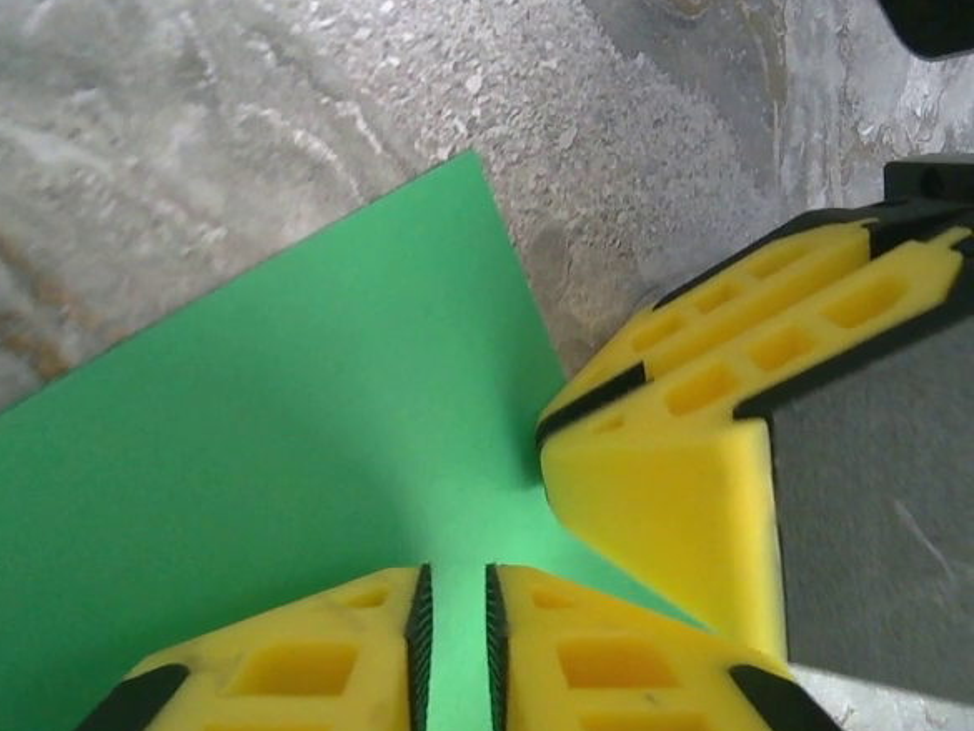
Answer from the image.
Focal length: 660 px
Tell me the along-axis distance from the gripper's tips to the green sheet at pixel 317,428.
7 millimeters.
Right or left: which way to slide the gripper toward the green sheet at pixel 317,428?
Left.
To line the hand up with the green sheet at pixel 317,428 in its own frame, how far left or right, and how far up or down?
19 millimeters left; 24 millimeters up.
